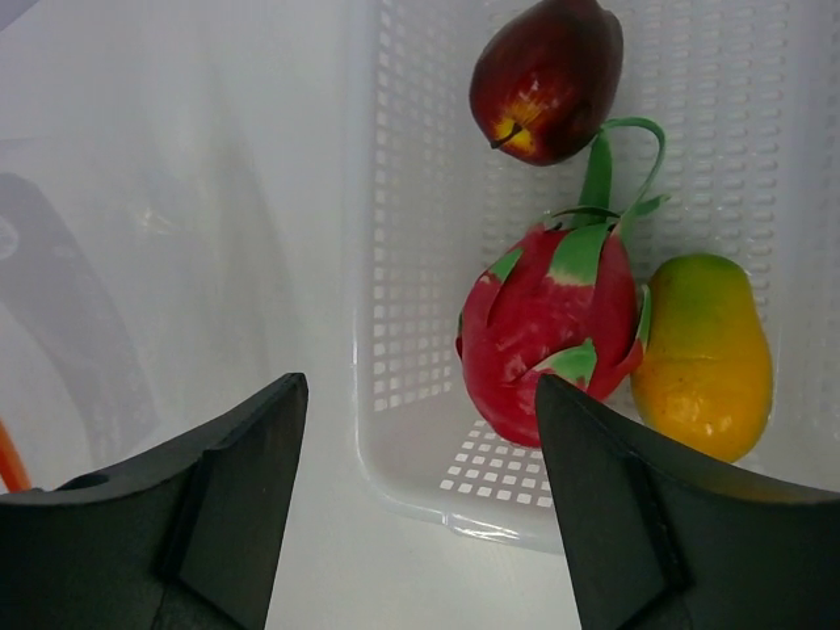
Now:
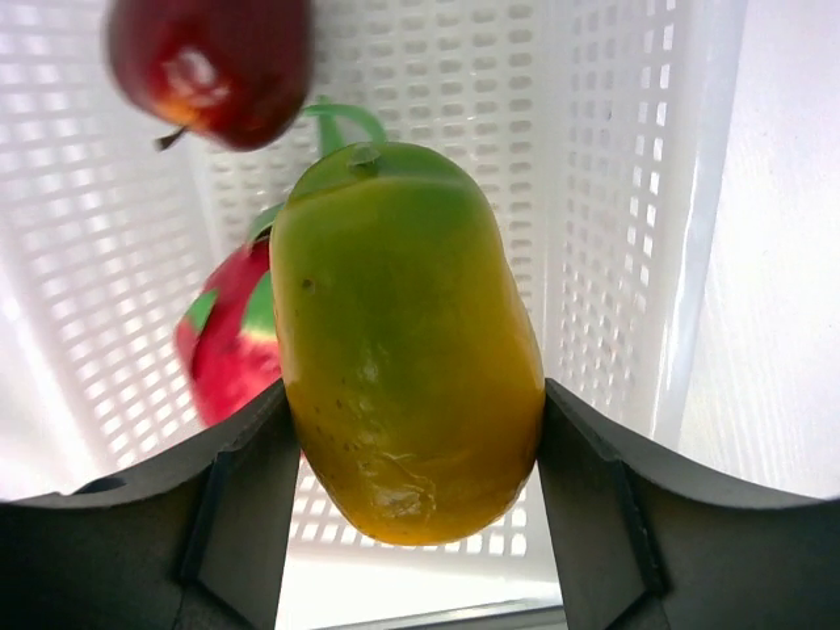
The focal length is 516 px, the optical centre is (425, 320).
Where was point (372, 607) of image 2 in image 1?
out of view
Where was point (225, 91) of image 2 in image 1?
[558, 102]
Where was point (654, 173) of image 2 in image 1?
out of view
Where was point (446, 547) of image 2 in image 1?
hidden
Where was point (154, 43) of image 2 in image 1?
[522, 65]
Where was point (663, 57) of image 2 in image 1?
out of view
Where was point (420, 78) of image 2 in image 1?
[682, 130]
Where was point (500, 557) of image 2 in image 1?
hidden
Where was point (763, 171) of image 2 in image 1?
out of view
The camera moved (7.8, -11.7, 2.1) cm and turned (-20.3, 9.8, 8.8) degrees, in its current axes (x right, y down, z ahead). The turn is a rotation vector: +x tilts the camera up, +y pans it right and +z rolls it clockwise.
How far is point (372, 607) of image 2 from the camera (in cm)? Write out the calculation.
Same point in image 1: out of view, so can't triangulate
Depth ≈ 41.1 cm
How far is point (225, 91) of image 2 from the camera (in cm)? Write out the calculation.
Same point in image 1: (558, 102)
Lens distortion: small
Without the rotation = (558, 102) rotated by (20.3, -9.8, -8.8) degrees = (430, -170)
Shift in y = -170 − 91 = -261 px
Pixels from centre = -170 − 320 = -490 px
Depth = (focal length × move down − pixels from centre × move ahead) / shift = (516 × (-11.7) − (-490) × 2.1) / (-261) = (-6037.2 − (-1029)) / (-261) = -5008.2 / (-261) = 19.2 cm
